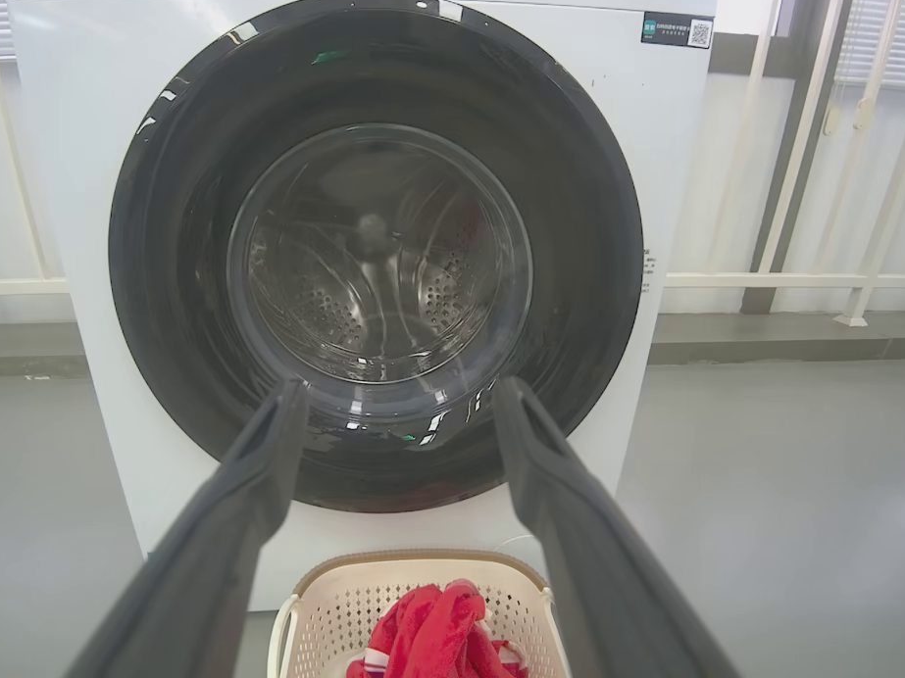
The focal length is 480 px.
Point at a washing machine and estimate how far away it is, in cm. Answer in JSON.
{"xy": [362, 157], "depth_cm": 43.9}
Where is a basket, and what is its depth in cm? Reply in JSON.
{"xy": [353, 586], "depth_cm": 55.1}
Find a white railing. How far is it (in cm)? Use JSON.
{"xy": [802, 279], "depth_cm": 146.7}
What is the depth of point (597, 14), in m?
0.402
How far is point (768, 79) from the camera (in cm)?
129.2
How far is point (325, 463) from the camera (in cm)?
49.8
